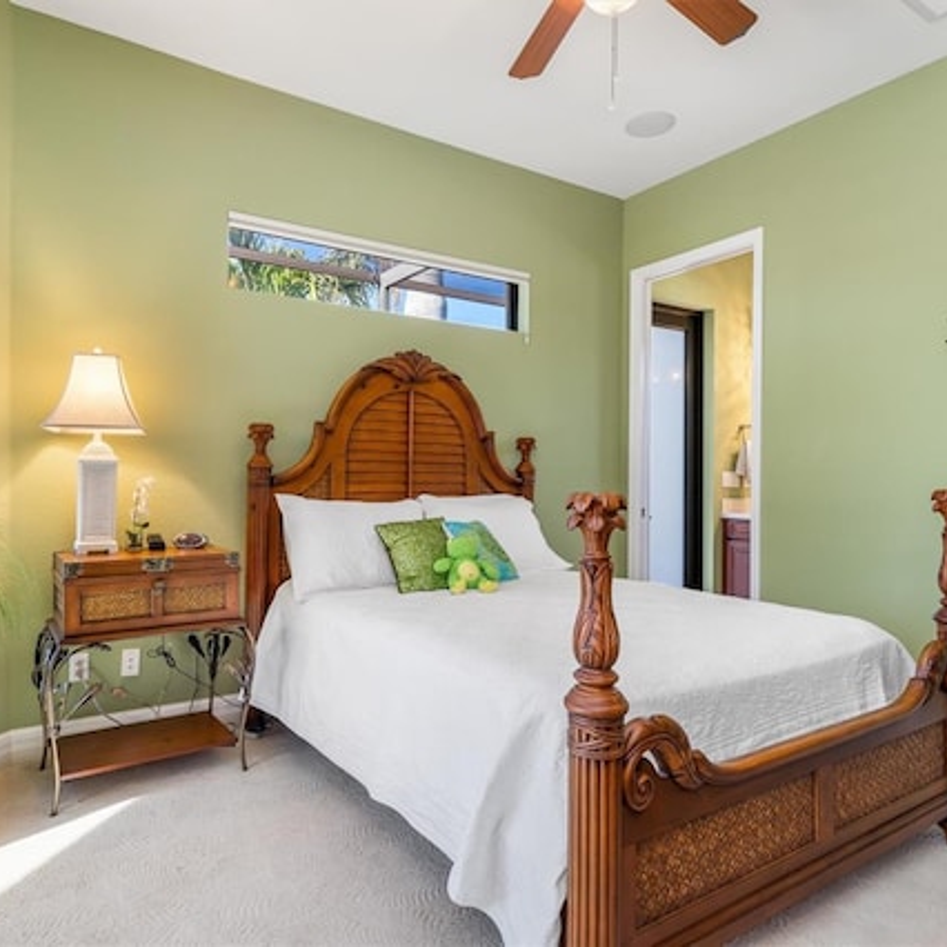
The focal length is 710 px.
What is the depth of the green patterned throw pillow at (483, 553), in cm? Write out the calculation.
Opposite edges: (443, 527), (515, 566)
Real span ≈ 38.2 cm
Apparent span = √((515 − 443)² + (566 − 527)²) = 82 px
Depth = focal length × real span ÷ apparent span = 710 × 38.2 ÷ 82 = 330.8 cm
